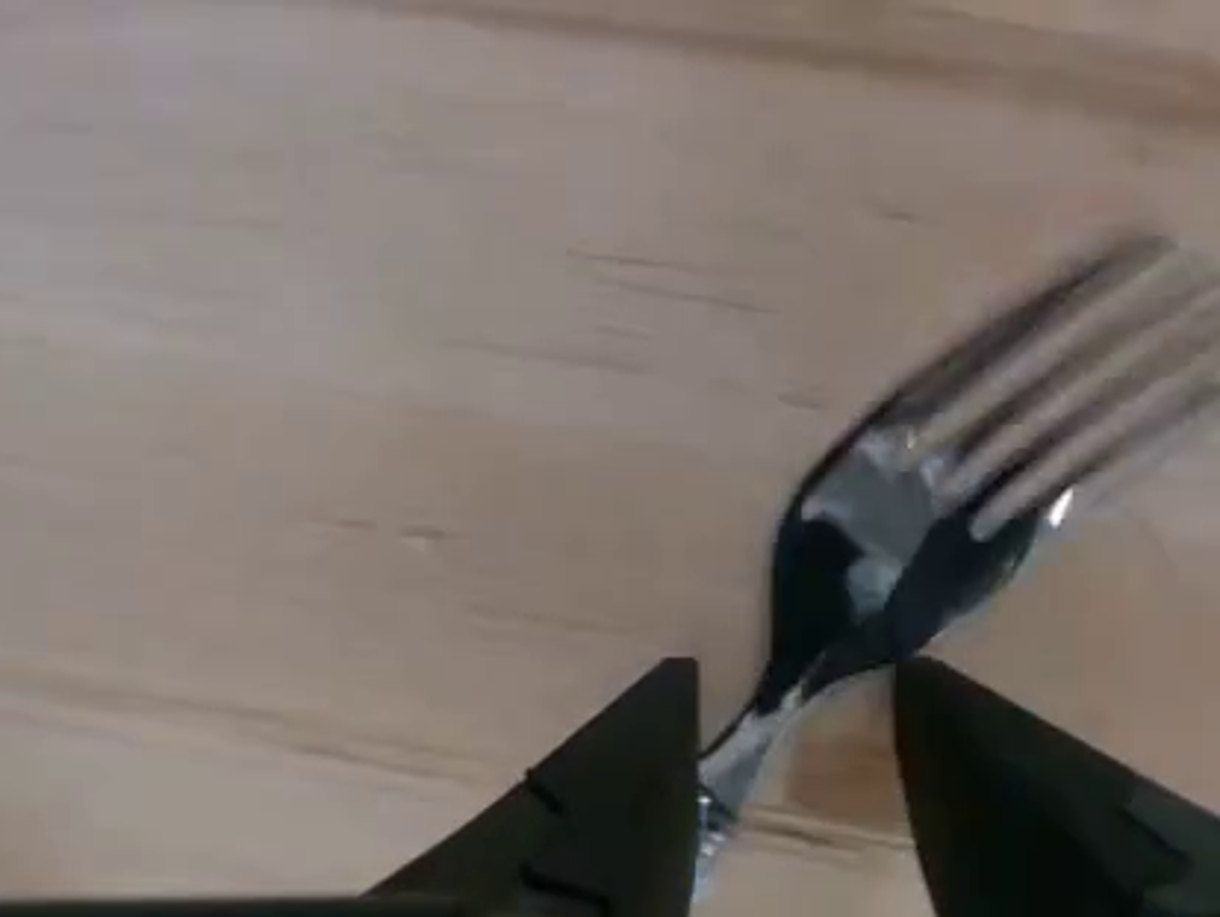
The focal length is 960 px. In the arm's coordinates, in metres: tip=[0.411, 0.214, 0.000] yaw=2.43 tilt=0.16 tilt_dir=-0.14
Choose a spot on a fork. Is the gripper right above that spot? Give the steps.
Fork: pixel (1003, 443)
Going straight down, the gripper lands at: (819, 683)
Error right in the picture: about 0.018 m
Error up in the picture: about 0.030 m
Picture right, in the arm's axes = (cos(yaw), sin(yaw)) = (cos(2.43), sin(2.43)) = (-0.757, 0.653)
Picture up, in the arm's axes = (-sin(yaw), cos(yaw)) = (-0.653, -0.757)
Move = error right * picture right + error up * picture up = 0.018 * (-0.757, 0.653) + 0.030 * (-0.653, -0.757) = (-0.033, -0.011) m
Goal = tip + move = (0.411, 0.214) + (-0.033, -0.011) = (0.378, 0.203) m
Distance to move = sqrt((-0.033)^2 + (-0.011)^2) = 0.035 m
Lined up (within 0.02 m)? 0.035 >= 0.02, so no
